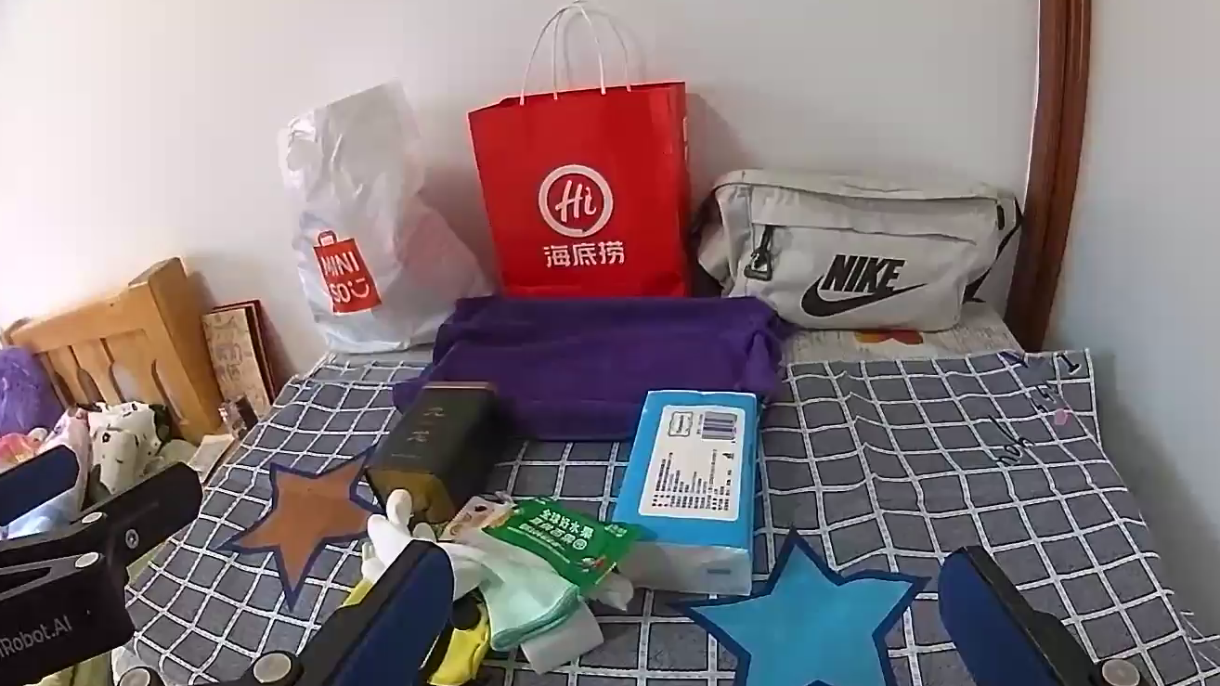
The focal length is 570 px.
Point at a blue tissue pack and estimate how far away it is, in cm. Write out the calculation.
Pixel: (693, 461)
Opposite edges: (621, 488), (754, 494)
Apparent size = sqrt((754 - 621)**2 + (494 - 488)**2) = 133 px
Physical size ~ 8.9 cm
Depth = focal length * physical size / apparent size = 570 * 8.9 / 133 = 38.1 cm
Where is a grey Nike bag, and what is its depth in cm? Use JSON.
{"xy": [842, 252], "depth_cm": 60.7}
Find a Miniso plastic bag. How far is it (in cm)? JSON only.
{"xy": [383, 268], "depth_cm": 56.5}
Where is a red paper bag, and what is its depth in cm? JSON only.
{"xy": [584, 180], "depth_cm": 59.4}
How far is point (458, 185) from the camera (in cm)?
71.1
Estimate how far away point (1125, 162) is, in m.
0.500
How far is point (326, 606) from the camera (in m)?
0.348
